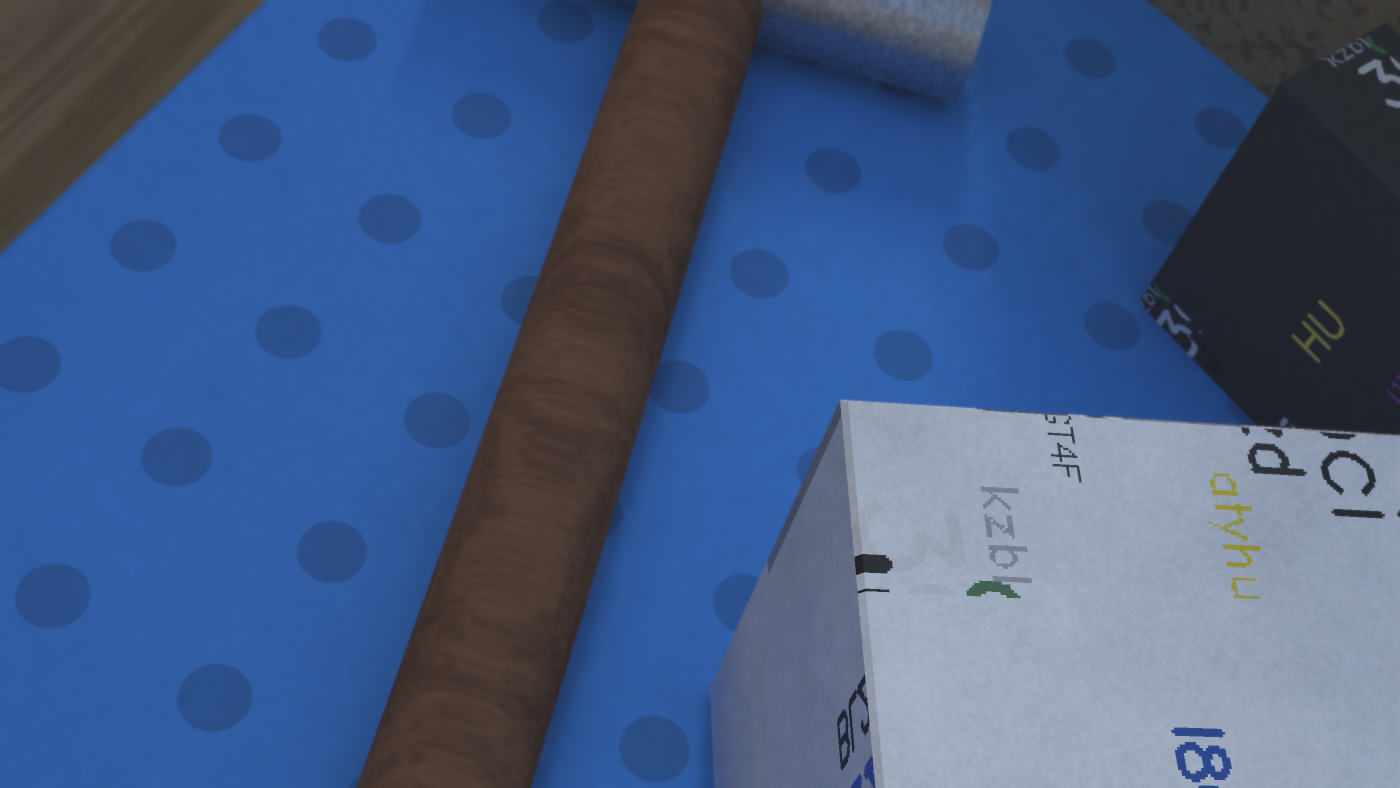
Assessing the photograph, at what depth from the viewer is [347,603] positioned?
12.59 inches

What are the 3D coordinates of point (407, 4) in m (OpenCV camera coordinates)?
(-0.059, -0.079, 0.392)

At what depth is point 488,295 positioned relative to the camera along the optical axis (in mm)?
358

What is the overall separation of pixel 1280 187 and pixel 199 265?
7.60 inches

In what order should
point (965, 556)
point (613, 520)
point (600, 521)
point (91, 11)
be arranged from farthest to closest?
point (91, 11) > point (613, 520) > point (600, 521) > point (965, 556)

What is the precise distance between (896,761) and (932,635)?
0.017 meters

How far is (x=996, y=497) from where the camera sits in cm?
24.2

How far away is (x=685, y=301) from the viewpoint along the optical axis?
0.365 meters

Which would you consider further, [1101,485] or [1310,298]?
[1310,298]

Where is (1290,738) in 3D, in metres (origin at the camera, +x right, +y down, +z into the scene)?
(0.071, 0.041, 0.232)

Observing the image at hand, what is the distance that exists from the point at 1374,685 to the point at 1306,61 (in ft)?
0.678

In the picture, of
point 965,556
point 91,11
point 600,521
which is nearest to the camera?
point 965,556

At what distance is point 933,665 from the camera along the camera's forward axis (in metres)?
0.228

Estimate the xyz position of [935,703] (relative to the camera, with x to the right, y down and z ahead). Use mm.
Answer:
(27, 36, 226)

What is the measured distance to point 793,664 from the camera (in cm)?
26.3

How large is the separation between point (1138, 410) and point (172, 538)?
180 mm

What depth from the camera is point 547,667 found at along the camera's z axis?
0.298 metres

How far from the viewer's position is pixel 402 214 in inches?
14.32

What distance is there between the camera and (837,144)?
39.3 centimetres

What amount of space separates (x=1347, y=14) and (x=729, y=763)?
8.19 inches

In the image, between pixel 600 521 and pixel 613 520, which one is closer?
pixel 600 521

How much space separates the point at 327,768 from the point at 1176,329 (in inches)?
7.21
